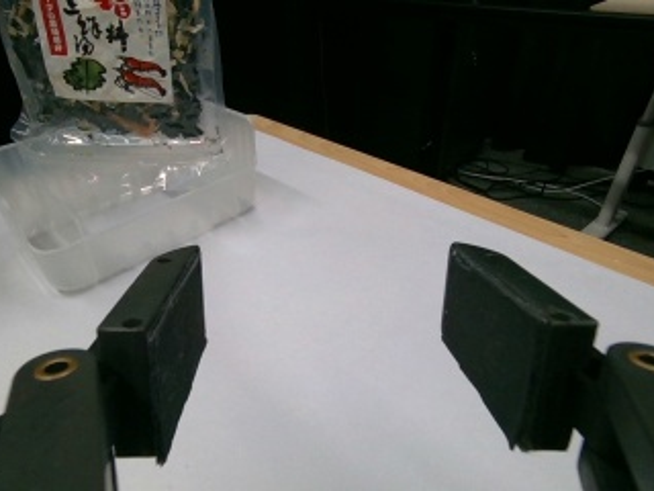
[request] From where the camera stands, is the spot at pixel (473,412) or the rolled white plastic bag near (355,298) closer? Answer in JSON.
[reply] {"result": null}
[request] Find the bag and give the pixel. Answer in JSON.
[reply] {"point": [111, 72]}
